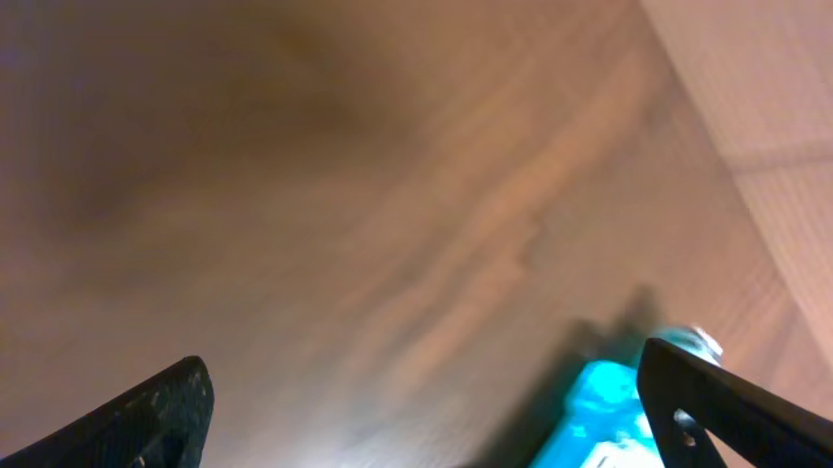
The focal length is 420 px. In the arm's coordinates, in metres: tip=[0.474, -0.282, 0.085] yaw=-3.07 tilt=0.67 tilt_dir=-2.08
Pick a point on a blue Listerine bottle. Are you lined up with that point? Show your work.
Blue Listerine bottle: pixel (603, 440)
Going straight down, the gripper lands at: (327, 337)
Error right in the image: about 0.129 m
Error up in the image: about -0.051 m
Image right, in the arm's axes = (cos(yaw), sin(yaw)) = (cos(-3.07), sin(-3.07)) = (-0.997, -0.072)
Image up, in the arm's axes = (-sin(yaw), cos(yaw)) = (0.072, -0.997)
Move = error right * image right + error up * image up = 0.129 * (-0.997, -0.072) + (-0.051) * (0.072, -0.997) = (-0.132, 0.042) m
New position = tip + move = (0.474, -0.282) + (-0.132, 0.042) = (0.342, -0.240) m
Length of the move = sqrt((-0.132)^2 + 0.042^2) = 0.139 m
Lined up (within 0.02 m)? 0.139 >= 0.02, so no
